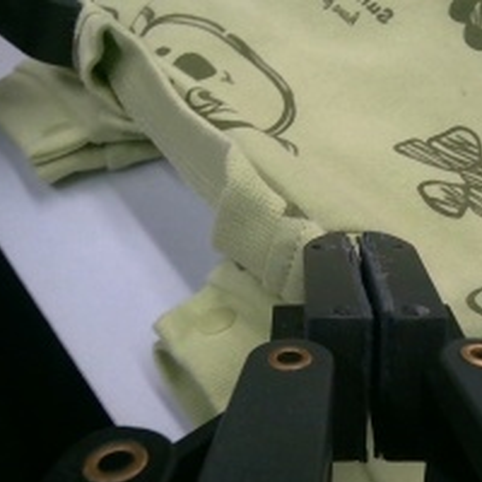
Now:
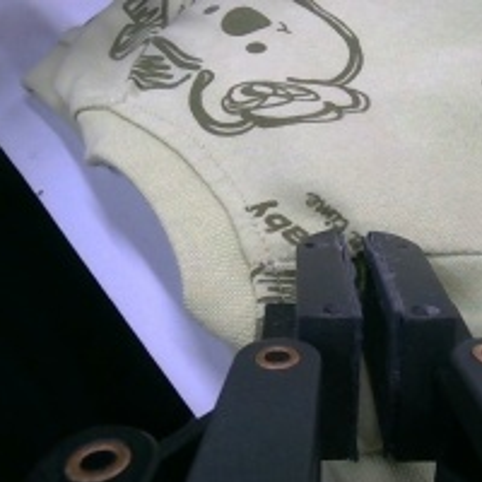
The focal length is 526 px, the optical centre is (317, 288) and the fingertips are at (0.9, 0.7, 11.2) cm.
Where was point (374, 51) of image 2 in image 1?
[306, 109]
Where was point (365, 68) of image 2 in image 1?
[296, 122]
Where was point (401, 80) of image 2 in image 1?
[326, 137]
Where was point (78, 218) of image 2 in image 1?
[20, 238]
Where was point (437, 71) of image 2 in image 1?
[357, 134]
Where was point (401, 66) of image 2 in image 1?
[328, 125]
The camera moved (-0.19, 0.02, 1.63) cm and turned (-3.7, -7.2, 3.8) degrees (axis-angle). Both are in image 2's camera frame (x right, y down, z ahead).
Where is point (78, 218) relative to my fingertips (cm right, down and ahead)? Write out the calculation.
In image 1: (20, 238)
Lens distortion: small, but the point shifts too little to triangulate reliably
Depth ≈ 15.7 cm
Right of the camera = (x - centre x) × depth / focal length = (78 - 317) × 15.7 / 526 = -7.1 cm
Down from the camera = (y - centre y) × depth / focal length = (218 - 288) × 15.7 / 526 = -2.1 cm
Offset = (right, down, depth) - fingertips = (-7.1, -2.1, 15.7) - (0.9, 0.7, 11.2) = (-8.0, -2.8, 4.5) cm
Between the fingers? no
